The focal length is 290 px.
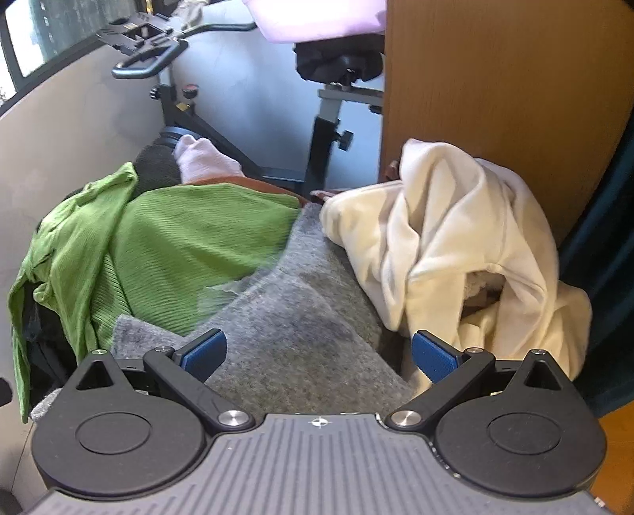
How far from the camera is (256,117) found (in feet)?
3.565

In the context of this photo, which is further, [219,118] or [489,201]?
[219,118]

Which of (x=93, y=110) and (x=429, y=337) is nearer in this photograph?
(x=429, y=337)

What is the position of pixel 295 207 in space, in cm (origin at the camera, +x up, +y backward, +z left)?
(6.1, -31.1, 2.7)

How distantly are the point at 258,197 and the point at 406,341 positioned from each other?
196 mm

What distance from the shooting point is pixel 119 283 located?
23.3 cm

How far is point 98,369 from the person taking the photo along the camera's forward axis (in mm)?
71

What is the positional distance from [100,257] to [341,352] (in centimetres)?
24.5

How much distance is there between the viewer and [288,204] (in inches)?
12.11

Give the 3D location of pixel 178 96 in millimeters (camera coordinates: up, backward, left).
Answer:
(569, -799, 480)

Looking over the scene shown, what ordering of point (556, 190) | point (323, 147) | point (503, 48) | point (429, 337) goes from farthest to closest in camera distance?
point (323, 147) > point (556, 190) > point (503, 48) > point (429, 337)

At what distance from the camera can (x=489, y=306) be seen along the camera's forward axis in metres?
0.216

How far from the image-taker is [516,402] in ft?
0.176

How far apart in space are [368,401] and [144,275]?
21.1cm

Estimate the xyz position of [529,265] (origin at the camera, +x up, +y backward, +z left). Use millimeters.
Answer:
(-1, -172, -150)

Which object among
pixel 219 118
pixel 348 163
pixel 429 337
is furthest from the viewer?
pixel 219 118

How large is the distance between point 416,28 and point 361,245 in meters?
0.243

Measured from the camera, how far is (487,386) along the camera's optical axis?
79 millimetres

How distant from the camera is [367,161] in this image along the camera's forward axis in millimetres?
815

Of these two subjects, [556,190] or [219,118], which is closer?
[556,190]

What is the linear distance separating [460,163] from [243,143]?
3.968ft

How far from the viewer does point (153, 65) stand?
455mm

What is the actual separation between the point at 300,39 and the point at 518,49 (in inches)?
16.81
